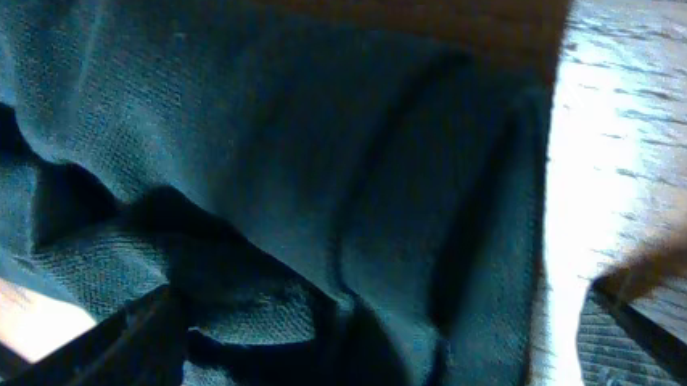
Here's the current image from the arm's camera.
Relative to the end effector, the black cloth at (147, 132) falls on the left.
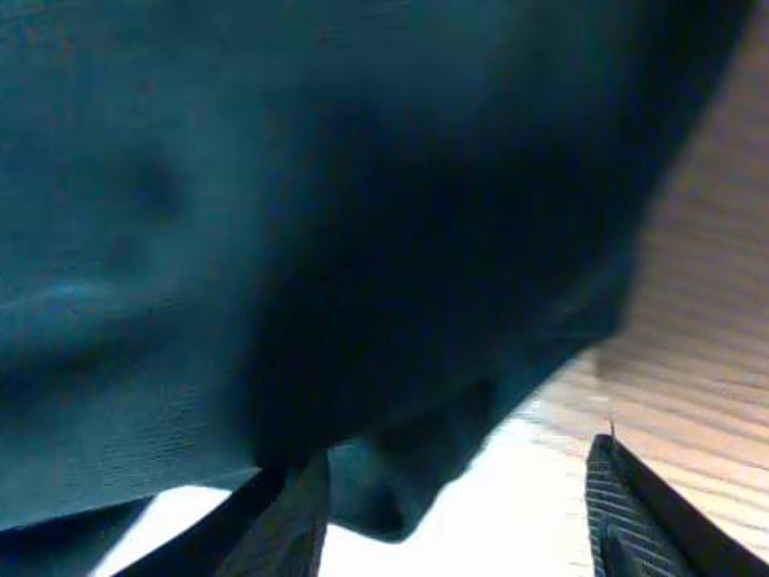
Relative to the end effector, the dark cloth at (300, 199) falls on the left.
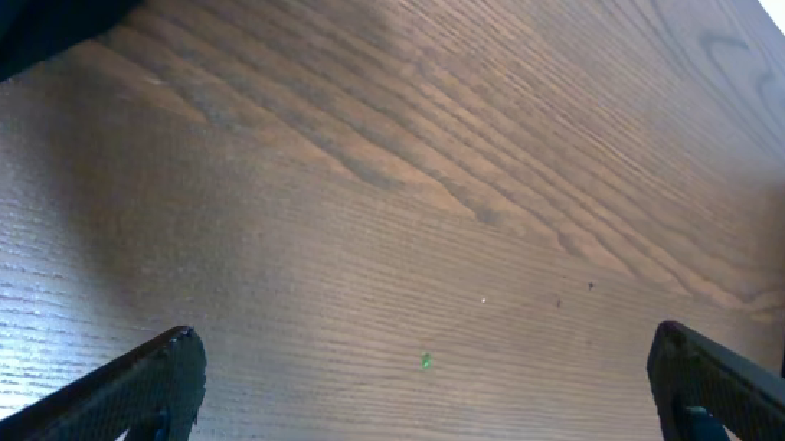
Relative to the end effector, the black fabric at (20, 6) falls on the left.
